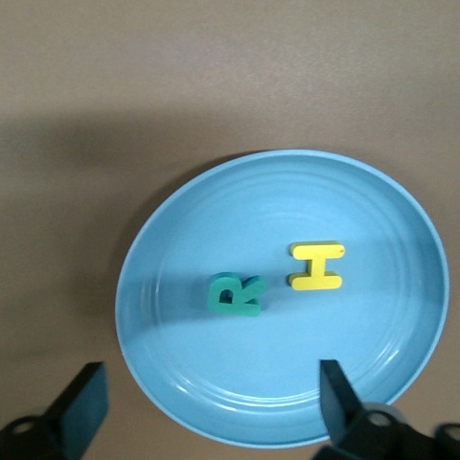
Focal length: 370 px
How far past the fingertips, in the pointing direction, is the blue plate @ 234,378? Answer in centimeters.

8.3 centimeters or so.

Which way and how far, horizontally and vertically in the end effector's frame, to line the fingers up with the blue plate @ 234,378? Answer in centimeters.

Shift 0.9 centimeters right and 5.0 centimeters down.

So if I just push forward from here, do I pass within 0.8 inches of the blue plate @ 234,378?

no

